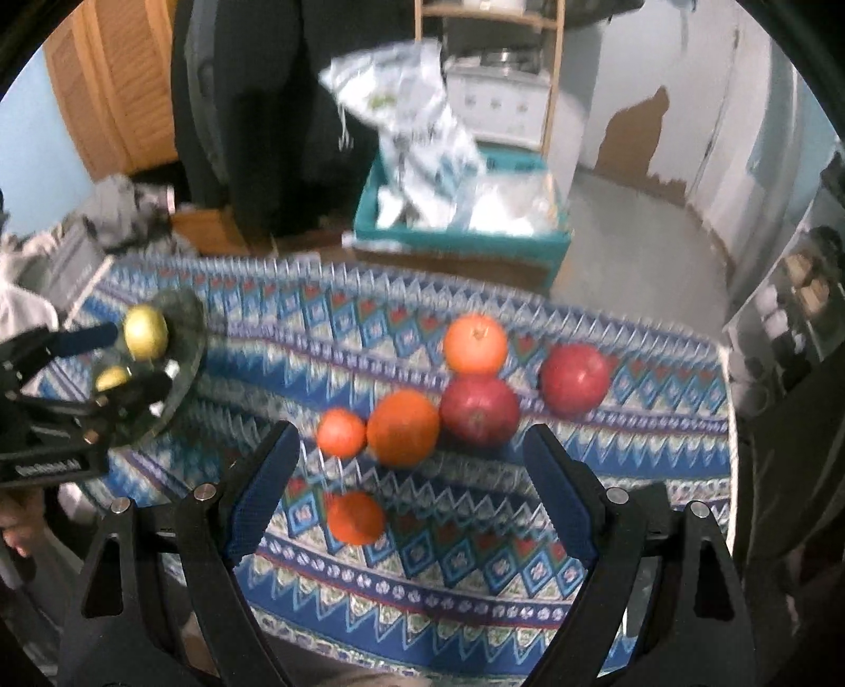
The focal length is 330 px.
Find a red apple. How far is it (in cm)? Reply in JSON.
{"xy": [479, 409], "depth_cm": 25.1}
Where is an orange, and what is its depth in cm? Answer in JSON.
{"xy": [403, 428], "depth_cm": 24.9}
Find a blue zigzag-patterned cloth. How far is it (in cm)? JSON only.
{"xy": [470, 583], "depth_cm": 21.7}
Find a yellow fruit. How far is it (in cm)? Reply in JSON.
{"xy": [145, 327], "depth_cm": 33.4}
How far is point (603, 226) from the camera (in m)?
1.030
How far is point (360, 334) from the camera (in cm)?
35.5
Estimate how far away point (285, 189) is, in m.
0.603
